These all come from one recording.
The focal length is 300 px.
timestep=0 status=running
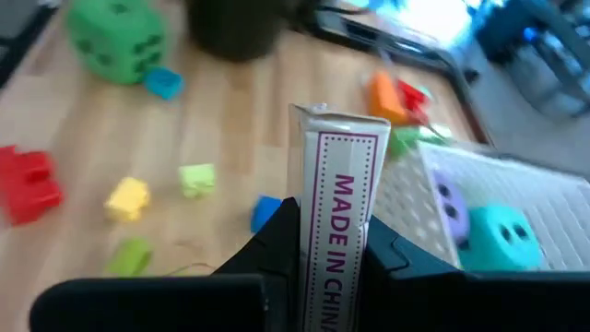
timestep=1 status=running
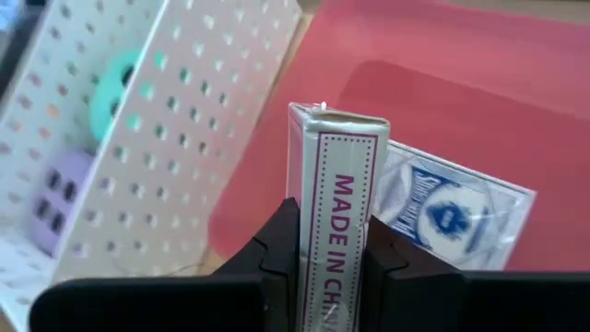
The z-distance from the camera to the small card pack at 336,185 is 2.6 in.
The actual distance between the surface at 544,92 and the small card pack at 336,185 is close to 7.7 in.
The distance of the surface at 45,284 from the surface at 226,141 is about 6.1 in.
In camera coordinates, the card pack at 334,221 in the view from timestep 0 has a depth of 2.7 in.
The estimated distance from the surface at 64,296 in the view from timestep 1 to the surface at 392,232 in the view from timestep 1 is 2.6 in.
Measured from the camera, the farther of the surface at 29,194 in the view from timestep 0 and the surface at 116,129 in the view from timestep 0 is the surface at 116,129 in the view from timestep 0.
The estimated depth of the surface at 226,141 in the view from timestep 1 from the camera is 9.6 in.
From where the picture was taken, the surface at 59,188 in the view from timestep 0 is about 10.6 in away.
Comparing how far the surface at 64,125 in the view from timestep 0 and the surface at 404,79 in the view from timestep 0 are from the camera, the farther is the surface at 404,79 in the view from timestep 0.
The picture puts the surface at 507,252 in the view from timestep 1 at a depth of 6.5 in.
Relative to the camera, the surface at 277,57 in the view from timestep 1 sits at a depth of 10.5 in.
